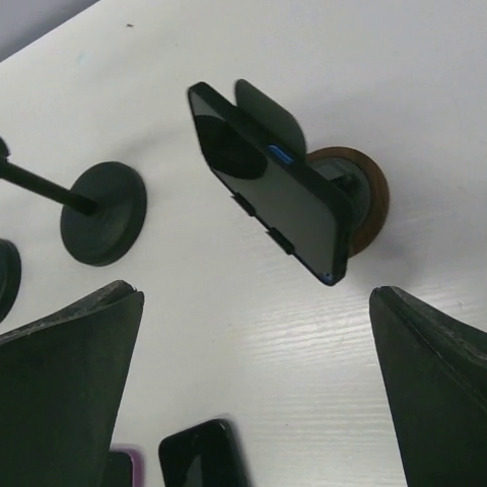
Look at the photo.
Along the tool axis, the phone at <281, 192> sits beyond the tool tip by 10.1cm.
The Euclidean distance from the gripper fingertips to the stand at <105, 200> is 34.1cm.
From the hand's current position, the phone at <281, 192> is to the right.
